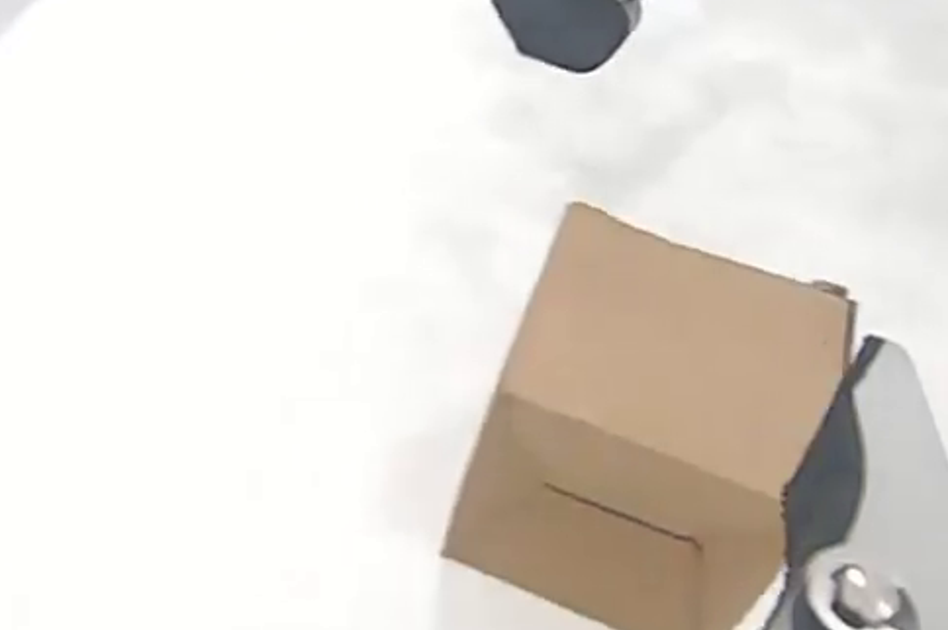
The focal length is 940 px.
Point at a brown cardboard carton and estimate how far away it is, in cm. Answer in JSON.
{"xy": [664, 464], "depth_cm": 22.1}
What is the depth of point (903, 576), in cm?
8.7
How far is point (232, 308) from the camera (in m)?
0.34
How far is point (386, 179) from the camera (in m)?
0.40
